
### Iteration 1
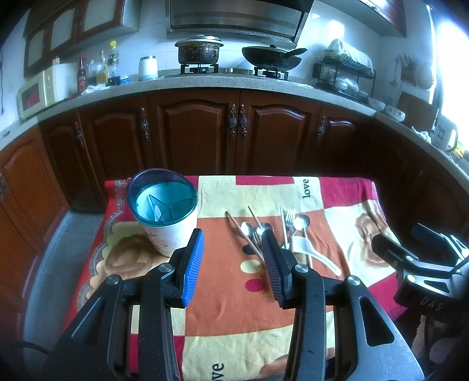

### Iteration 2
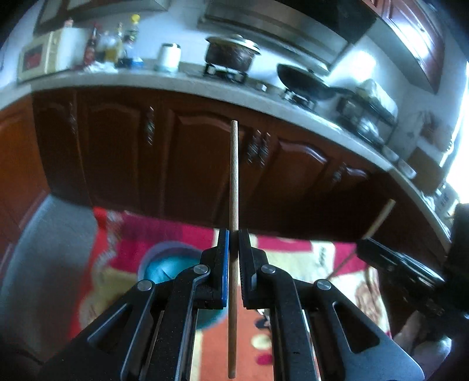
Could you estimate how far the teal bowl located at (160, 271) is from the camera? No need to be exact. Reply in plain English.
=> Depth: 23 cm.
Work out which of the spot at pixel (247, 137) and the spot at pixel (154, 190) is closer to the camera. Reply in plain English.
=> The spot at pixel (247, 137), it seems.
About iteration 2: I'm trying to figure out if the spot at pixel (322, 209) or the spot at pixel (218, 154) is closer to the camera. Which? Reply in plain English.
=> It looks like the spot at pixel (218, 154) is nearer.
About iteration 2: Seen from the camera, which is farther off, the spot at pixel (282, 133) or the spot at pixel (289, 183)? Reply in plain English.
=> I think the spot at pixel (289, 183).
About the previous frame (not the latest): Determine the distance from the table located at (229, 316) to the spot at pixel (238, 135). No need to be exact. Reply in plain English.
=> That's roughly 72 cm.
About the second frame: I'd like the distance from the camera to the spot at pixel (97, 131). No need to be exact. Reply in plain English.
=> It's roughly 57 cm from the lens.
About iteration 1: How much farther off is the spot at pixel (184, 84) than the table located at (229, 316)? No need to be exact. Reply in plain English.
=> Depth difference is 36 cm.
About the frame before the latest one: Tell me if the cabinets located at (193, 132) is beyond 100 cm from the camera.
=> No
